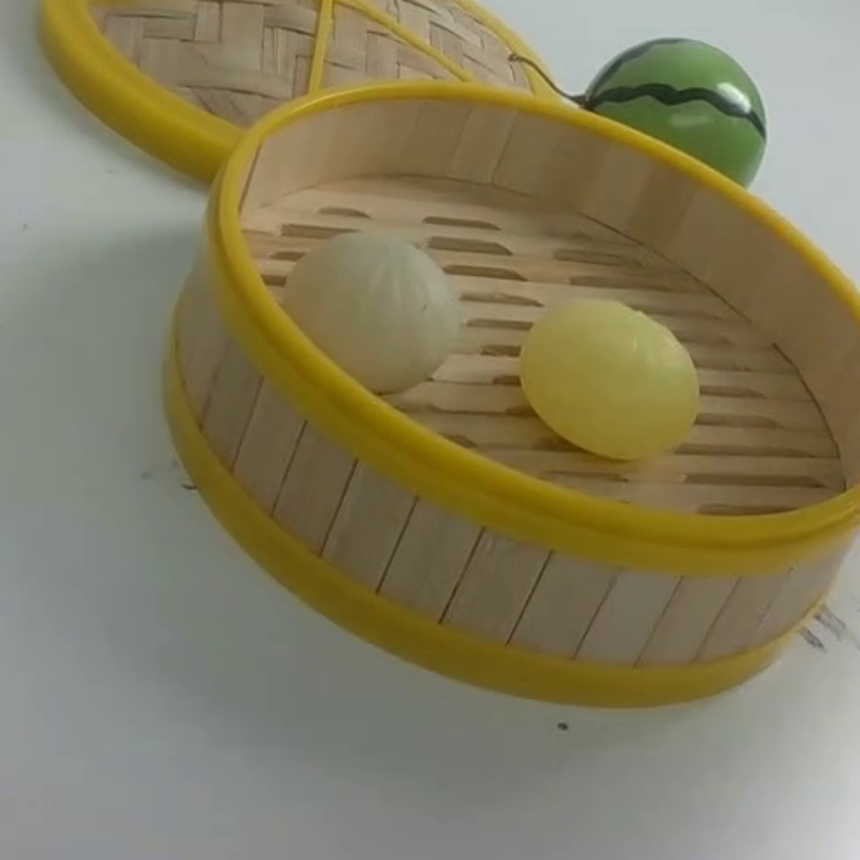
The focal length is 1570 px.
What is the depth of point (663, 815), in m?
0.41
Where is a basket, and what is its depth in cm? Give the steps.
Location: (589, 579)
Endpoints: (206, 223), (835, 566)
Size in pixels = sqrt((835 - 206)^2 + (566 - 223)^2) = 716 px
Actual size ≈ 19.8 cm
Distance from the camera = focal length * actual size / size in pixels = 1570 * 19.8 / 716 = 43.4 cm
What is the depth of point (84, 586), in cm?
40.4
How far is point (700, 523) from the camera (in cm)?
39.9
